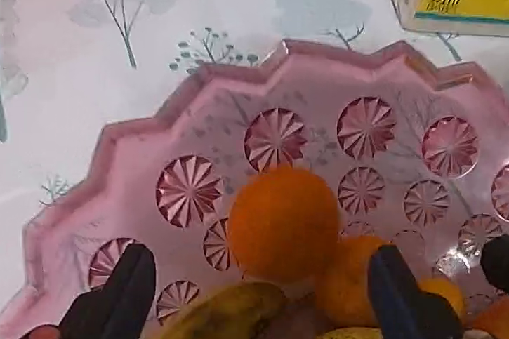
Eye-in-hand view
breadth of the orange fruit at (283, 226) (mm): 43
